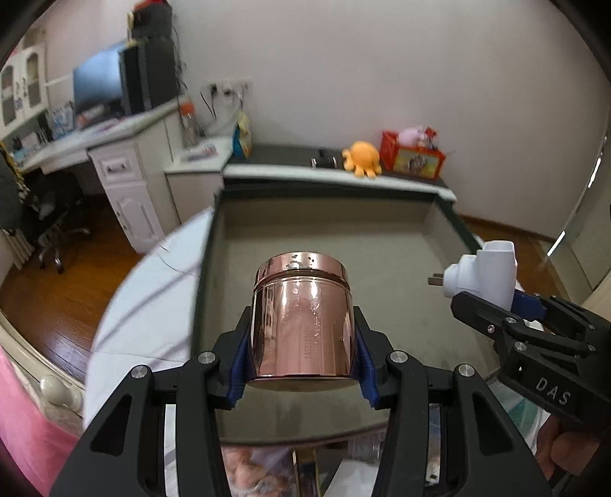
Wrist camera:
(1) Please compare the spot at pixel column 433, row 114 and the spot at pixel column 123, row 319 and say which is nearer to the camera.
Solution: spot at pixel column 123, row 319
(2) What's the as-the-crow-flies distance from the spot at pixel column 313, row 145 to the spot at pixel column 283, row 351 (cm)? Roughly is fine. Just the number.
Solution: 133
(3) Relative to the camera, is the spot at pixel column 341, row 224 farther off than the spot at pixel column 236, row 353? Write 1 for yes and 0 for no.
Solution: 1
